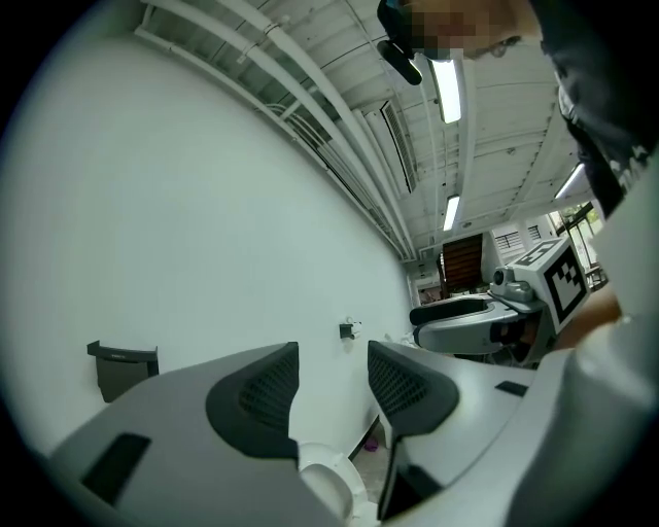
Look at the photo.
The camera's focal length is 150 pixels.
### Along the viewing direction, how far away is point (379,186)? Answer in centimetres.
about 192.2 centimetres

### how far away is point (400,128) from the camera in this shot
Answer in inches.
about 49.0 inches

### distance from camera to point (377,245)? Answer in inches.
about 106.4 inches

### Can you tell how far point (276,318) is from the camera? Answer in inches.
about 27.1 inches

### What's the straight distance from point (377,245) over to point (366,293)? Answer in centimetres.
about 130.1 centimetres

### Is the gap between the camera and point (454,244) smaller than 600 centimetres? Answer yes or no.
yes

